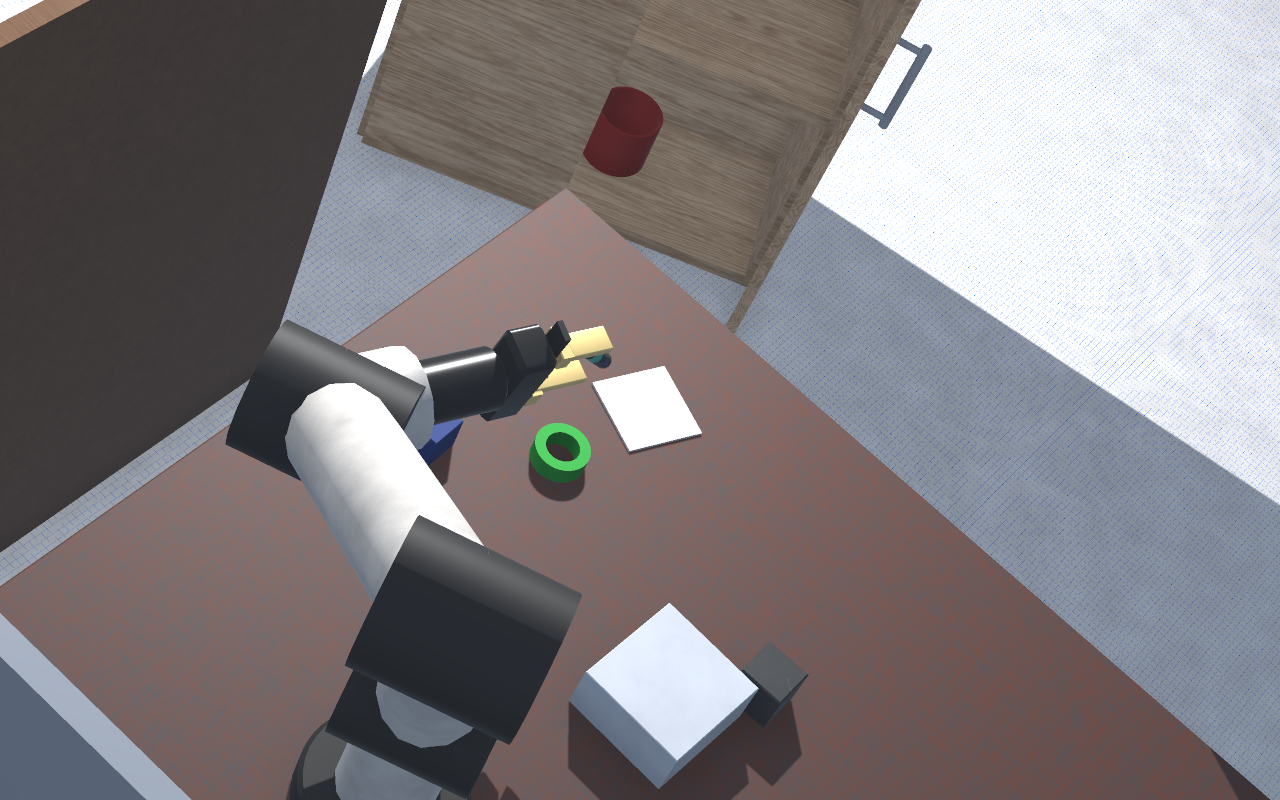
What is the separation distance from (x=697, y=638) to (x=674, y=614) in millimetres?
29

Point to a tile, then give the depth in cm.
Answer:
(646, 408), 230.8 cm

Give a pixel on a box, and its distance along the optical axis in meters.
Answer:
[663, 695], 2.068 meters

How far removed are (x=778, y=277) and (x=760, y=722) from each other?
125.5 cm

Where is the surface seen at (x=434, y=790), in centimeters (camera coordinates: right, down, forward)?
(-15.8, 29.9, 190.6)

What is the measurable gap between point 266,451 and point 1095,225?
1.976 metres

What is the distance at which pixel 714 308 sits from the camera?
3.242 meters

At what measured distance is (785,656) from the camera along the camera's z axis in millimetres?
2139

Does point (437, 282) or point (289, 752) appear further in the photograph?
point (437, 282)

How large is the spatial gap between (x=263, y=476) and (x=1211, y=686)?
4.822 ft

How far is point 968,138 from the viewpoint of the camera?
3.592 m

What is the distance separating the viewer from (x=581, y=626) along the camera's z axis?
84.44 inches

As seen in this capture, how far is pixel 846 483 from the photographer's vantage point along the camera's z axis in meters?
2.333

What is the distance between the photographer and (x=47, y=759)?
151.7cm

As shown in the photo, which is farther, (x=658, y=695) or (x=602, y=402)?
(x=602, y=402)

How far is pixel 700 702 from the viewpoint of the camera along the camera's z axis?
2.076 meters

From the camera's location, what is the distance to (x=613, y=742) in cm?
208.2

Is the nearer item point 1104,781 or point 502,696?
point 502,696

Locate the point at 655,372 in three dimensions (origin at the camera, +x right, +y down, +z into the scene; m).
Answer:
(0.015, -0.026, 2.337)
